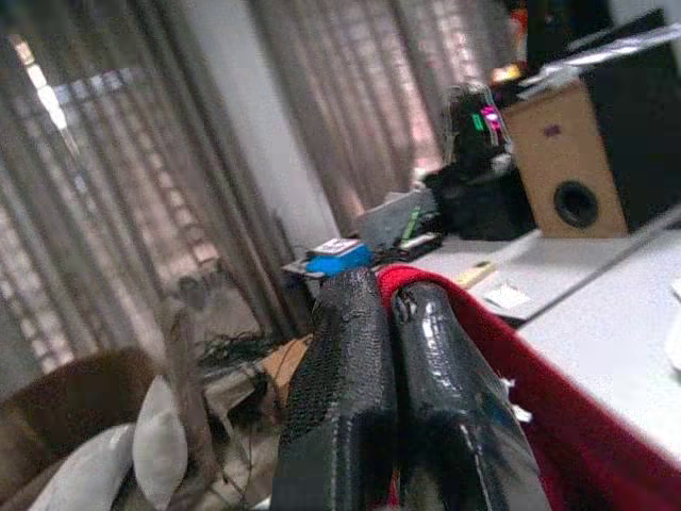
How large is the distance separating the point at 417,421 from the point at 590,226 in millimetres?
1026

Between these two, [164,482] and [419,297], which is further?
[164,482]

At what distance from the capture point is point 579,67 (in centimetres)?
88.7

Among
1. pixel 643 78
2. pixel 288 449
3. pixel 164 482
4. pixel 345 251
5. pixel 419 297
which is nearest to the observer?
pixel 288 449

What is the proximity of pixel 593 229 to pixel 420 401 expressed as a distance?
1.03 metres

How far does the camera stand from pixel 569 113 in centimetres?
87.6

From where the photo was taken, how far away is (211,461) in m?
1.15

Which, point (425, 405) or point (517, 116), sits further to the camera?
point (517, 116)

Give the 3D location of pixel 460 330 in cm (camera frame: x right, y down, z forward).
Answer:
(2.0, 1.2, 7.6)

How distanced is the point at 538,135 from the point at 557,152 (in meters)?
0.06

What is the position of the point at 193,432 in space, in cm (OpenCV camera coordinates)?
(-39.7, 45.6, 115.0)

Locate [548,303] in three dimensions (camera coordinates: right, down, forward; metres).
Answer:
(0.371, 0.080, 0.789)

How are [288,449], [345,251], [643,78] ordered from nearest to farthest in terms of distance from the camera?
[288,449]
[643,78]
[345,251]

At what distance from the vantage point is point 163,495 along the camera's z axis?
108.9 centimetres

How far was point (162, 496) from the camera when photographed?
1.09 metres

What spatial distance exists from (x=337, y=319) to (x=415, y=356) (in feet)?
0.05

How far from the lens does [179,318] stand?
122.0 cm

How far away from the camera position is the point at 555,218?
101.0cm

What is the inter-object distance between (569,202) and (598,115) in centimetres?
20.1

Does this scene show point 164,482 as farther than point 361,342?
Yes

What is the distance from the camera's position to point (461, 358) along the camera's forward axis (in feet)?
0.22

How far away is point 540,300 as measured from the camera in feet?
2.65
